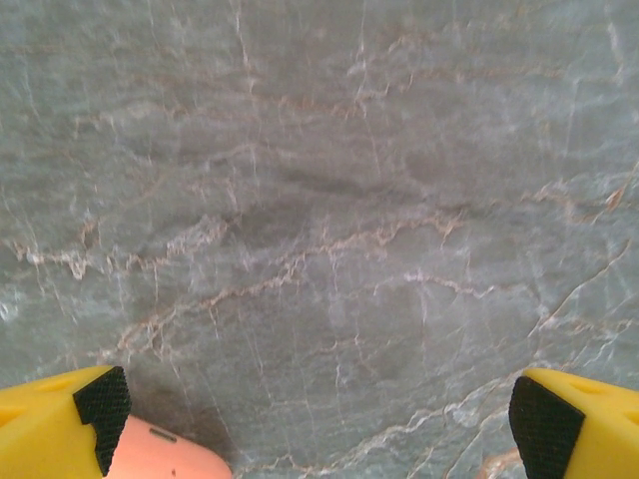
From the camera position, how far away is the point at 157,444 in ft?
0.39

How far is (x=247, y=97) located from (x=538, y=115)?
107mm

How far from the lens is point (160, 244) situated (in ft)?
0.43

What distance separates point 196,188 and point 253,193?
0.062 feet

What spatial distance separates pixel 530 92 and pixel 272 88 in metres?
0.10

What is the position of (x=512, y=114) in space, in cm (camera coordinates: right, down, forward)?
(7.3, -4.7, 14.4)

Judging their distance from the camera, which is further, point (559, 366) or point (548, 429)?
point (559, 366)

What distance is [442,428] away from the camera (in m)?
0.14

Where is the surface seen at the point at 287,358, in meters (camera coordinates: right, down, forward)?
(-0.010, 0.041, 0.135)

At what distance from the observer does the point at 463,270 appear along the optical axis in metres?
0.14

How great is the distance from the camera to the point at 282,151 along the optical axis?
0.13 meters

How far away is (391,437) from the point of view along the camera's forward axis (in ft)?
0.46

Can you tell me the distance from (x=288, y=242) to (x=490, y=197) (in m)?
0.08

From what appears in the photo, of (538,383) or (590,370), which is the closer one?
(538,383)

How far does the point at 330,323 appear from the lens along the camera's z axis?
13.7cm

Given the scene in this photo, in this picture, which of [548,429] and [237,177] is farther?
[237,177]

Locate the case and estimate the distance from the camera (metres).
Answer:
(165, 457), 0.118 metres

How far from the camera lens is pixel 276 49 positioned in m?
0.13
